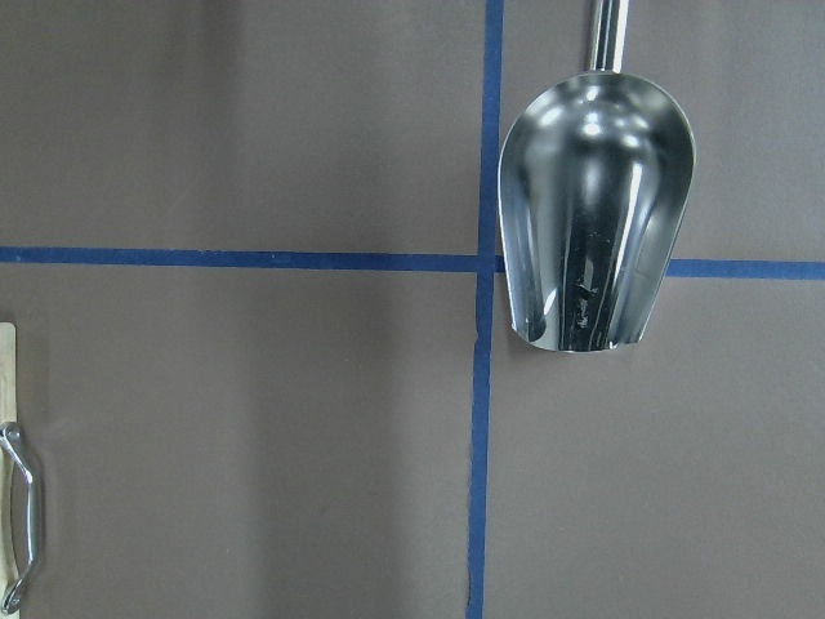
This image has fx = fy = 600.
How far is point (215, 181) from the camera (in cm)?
35.8
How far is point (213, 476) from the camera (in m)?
0.366
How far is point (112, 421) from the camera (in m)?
0.369
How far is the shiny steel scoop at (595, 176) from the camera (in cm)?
29.7
